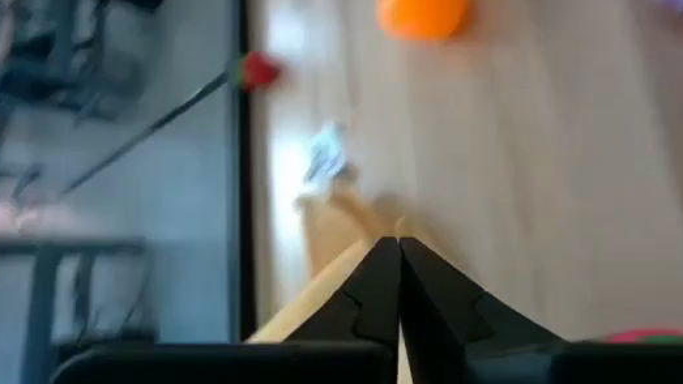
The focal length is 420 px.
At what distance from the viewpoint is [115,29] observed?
3.050 meters

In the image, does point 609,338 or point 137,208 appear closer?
point 609,338

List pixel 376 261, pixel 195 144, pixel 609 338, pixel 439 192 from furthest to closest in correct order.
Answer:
pixel 195 144 > pixel 439 192 > pixel 609 338 > pixel 376 261

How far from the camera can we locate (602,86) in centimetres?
19.9

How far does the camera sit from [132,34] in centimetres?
311.3

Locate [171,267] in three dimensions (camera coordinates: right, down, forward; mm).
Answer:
(-929, 412, 2382)

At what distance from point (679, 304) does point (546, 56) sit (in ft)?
0.444

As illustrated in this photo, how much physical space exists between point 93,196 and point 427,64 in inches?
148.99

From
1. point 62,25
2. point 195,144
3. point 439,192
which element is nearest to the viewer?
point 439,192

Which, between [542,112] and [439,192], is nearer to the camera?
[542,112]

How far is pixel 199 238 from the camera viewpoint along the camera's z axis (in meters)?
2.210

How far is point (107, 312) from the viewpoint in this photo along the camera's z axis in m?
2.600

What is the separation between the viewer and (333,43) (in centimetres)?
35.3

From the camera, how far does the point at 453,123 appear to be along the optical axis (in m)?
0.260

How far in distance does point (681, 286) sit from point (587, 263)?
0.123ft

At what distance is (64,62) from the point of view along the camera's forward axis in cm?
277.8

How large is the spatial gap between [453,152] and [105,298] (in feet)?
9.381

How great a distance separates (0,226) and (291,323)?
411.7cm

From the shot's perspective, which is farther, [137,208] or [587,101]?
[137,208]

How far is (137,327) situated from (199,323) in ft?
2.171

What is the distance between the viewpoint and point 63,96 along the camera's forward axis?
2.931m

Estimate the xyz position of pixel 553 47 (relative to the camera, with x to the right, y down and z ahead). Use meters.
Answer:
(0.114, -0.078, 0.219)

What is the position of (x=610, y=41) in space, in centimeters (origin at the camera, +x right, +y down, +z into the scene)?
(13.3, -7.4, 19.8)
